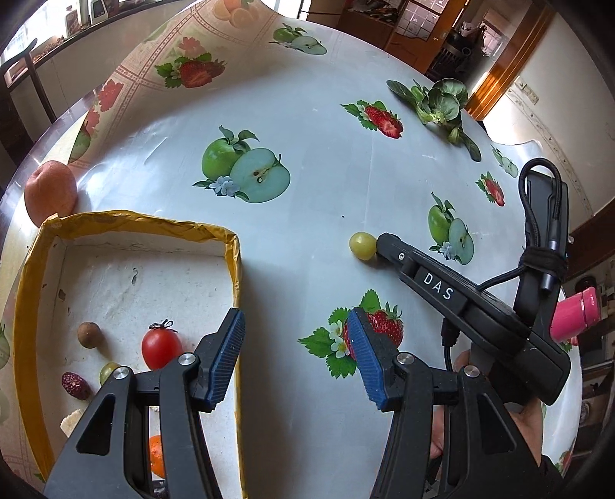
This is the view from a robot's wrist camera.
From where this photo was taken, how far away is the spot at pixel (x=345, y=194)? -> around 9.0 in
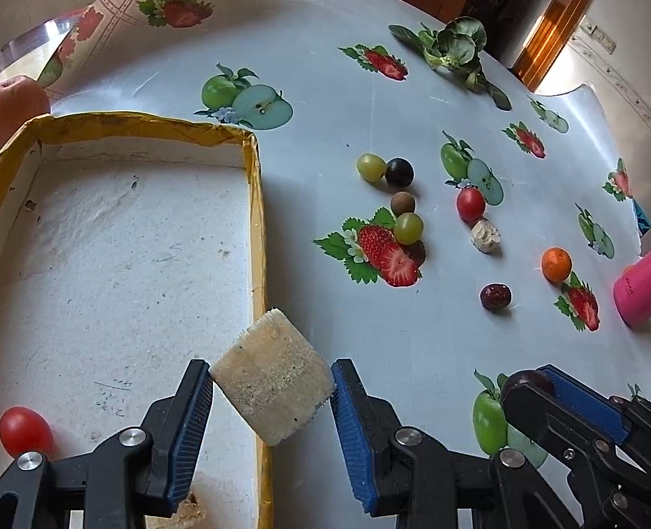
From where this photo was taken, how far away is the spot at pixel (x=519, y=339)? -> around 10.9 in
